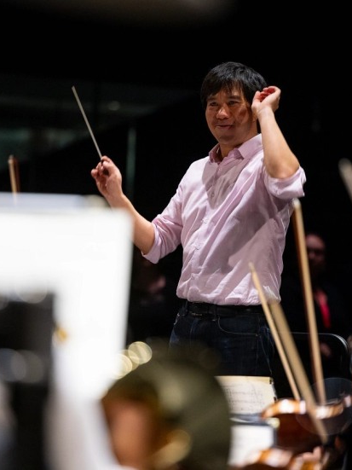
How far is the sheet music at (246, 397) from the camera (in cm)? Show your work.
Edge pixels: (216, 377), (276, 398)
True size ≈ 17.7 cm
Size in the image = sqrt((276 - 216)^2 + (398 - 377)^2) = 64 px
Focal length ≈ 3190 px
Depth = focal length * true size / size in the image = 3190 * 17.7 / 64 = 882.2 cm
